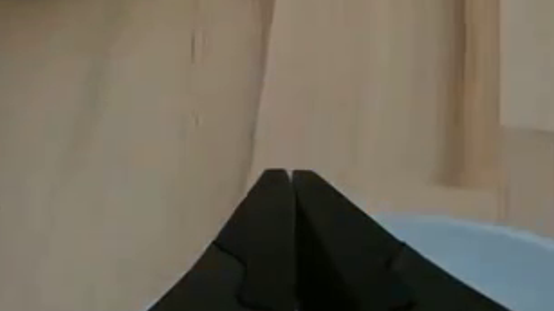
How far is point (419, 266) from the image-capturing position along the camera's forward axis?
0.072m

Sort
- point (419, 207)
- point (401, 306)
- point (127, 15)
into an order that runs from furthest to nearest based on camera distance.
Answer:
1. point (127, 15)
2. point (419, 207)
3. point (401, 306)

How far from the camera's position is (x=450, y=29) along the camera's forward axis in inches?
9.29

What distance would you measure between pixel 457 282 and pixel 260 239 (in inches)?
0.95

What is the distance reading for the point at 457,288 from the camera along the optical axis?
6.8cm

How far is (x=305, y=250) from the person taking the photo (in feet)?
0.279

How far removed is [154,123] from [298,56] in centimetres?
6.4

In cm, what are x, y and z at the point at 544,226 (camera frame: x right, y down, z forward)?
(9.5, 2.5, 21.7)

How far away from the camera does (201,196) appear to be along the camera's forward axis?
0.745 feet

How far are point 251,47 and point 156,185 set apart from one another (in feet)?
0.221

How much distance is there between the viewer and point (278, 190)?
9.5cm

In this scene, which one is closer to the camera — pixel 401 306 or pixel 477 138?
pixel 401 306

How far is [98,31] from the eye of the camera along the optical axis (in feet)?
0.808

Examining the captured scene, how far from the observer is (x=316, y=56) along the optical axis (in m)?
0.236

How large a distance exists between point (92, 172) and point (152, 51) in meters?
0.056

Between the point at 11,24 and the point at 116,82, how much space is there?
0.195 feet

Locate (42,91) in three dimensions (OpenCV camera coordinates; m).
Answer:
(-0.100, -0.027, 0.242)

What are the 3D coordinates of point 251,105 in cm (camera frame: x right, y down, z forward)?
(-1.0, -2.0, 23.4)

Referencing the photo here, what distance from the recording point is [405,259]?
0.074m

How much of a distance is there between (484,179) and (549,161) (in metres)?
0.025

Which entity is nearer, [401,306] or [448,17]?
[401,306]

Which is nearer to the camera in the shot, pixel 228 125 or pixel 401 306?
pixel 401 306

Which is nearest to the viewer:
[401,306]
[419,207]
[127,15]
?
[401,306]
